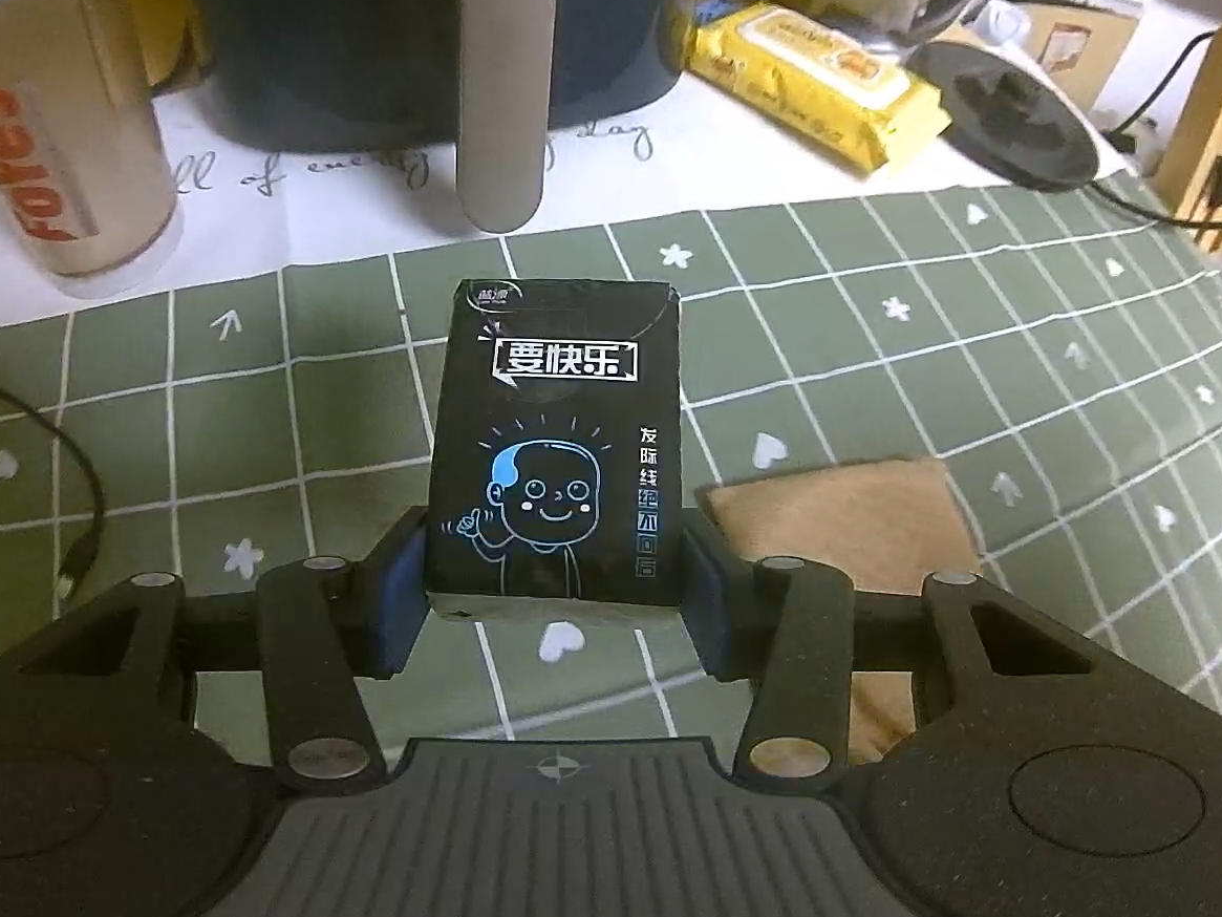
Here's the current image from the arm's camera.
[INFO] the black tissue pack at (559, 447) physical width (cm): 4.7
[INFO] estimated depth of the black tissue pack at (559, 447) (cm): 14.5
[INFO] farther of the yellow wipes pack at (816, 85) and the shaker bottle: yellow wipes pack
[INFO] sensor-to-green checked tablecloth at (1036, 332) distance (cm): 34.3
